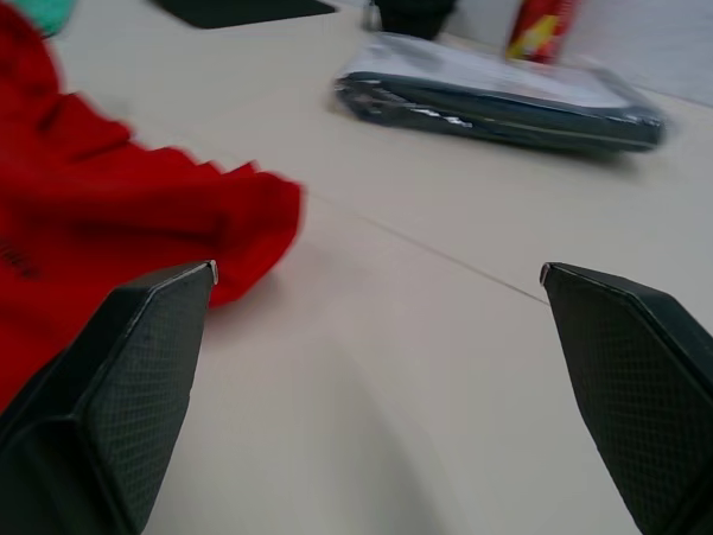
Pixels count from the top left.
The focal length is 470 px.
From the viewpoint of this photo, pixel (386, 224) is 24.7cm away.
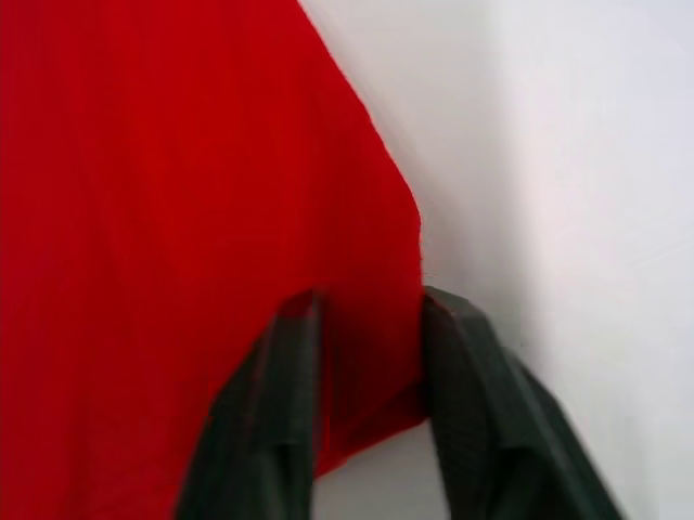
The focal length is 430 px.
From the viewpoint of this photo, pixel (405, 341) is 8.7cm away.
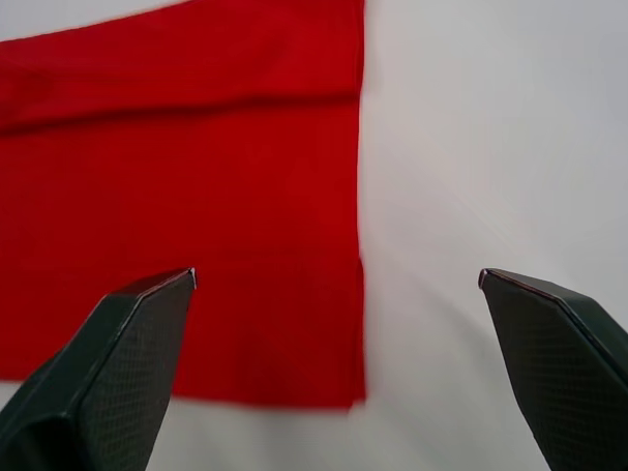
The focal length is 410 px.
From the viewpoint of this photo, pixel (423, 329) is 13.1cm away.
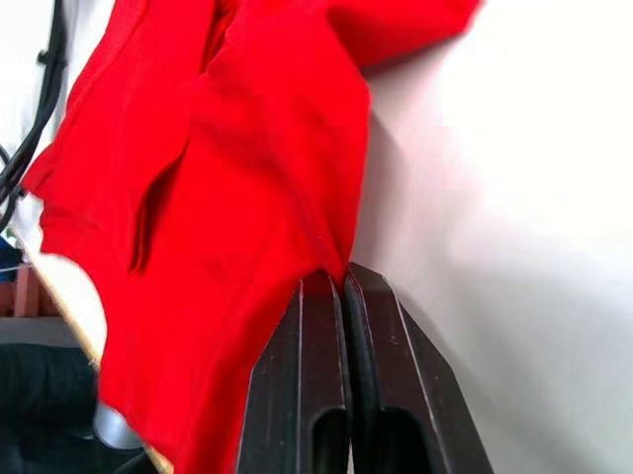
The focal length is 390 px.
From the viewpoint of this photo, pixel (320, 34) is 9.3cm away.
